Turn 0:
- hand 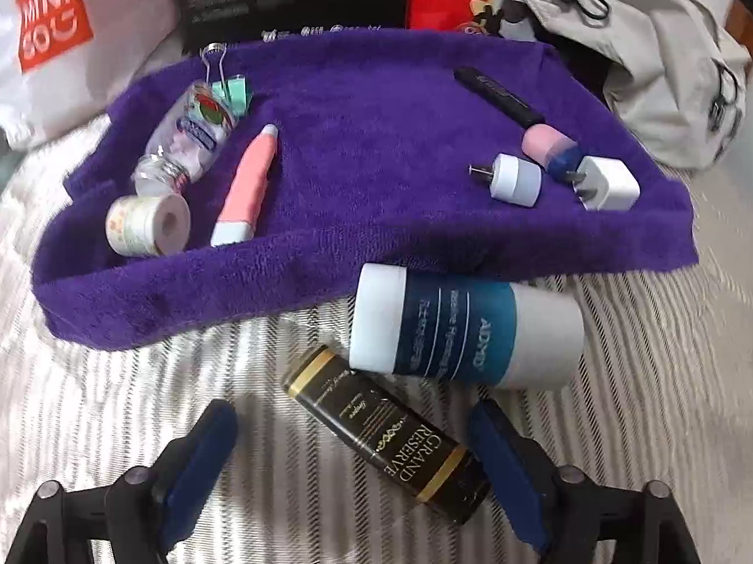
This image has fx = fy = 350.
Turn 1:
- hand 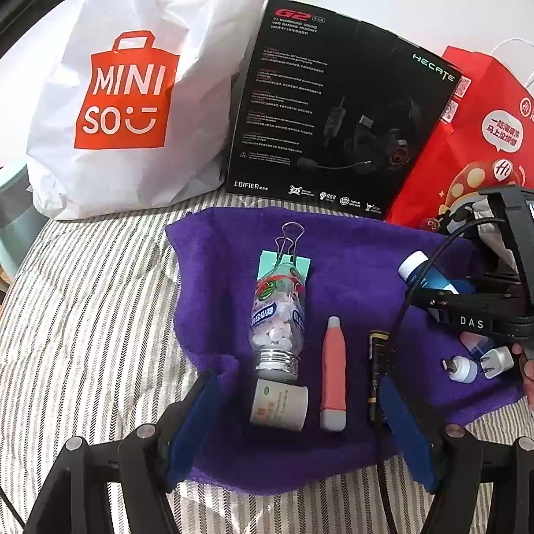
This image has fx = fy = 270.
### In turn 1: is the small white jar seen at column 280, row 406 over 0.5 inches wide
Yes

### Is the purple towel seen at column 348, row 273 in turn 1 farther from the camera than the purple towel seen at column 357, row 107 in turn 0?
Yes

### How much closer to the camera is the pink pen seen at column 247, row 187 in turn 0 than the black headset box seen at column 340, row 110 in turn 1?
3 inches

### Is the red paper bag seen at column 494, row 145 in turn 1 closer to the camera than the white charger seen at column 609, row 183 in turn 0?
No

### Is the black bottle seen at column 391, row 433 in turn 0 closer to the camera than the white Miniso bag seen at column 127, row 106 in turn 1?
Yes

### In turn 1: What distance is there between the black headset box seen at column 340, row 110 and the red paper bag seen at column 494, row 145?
Approximately 8 inches

